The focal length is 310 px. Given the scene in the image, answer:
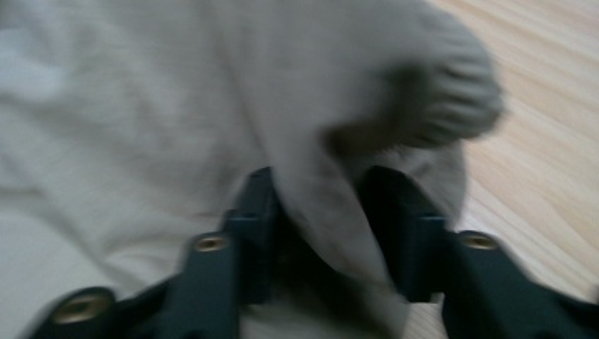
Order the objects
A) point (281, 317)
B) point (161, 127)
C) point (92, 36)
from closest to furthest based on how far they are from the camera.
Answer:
point (281, 317) → point (161, 127) → point (92, 36)

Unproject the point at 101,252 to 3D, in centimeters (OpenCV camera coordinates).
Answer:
(-6.3, 2.7, 9.7)

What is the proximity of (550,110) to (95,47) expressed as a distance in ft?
0.764

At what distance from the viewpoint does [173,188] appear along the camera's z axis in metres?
0.112

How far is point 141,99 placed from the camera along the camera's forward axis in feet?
0.446

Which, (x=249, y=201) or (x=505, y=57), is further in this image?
(x=505, y=57)

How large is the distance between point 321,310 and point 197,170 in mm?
67

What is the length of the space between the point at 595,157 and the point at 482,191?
0.205 ft

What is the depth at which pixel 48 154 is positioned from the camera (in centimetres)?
11.6

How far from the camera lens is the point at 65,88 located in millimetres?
136

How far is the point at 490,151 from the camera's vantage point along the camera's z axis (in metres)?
0.144

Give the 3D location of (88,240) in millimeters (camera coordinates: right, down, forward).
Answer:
(-68, 23, 98)

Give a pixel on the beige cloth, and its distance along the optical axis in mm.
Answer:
[311, 175], 79 mm

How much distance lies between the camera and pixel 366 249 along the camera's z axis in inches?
3.23

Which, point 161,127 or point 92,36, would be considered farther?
point 92,36

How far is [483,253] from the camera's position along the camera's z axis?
0.063 metres

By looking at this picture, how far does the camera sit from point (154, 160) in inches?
4.65

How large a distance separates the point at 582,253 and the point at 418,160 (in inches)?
3.21

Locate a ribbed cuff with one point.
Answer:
(437, 106)
